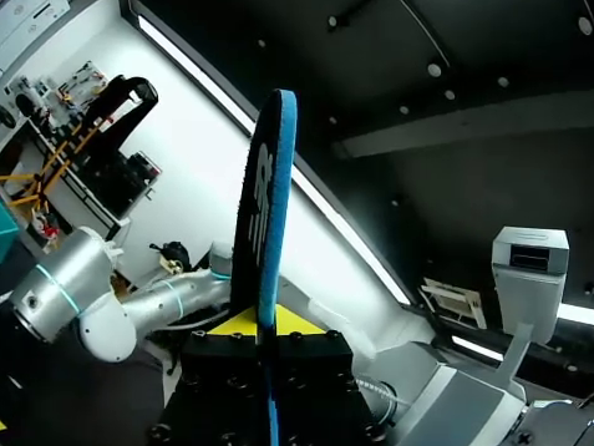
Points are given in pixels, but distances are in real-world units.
Between the spot at pixel (384, 71) and the spot at pixel (299, 76), the distance is 1.23 m.
The depth of the spot at pixel (87, 315) is 0.26 m.
A string stretched from the spot at pixel (409, 333) to the spot at pixel (228, 213) would measure 3.95 m.
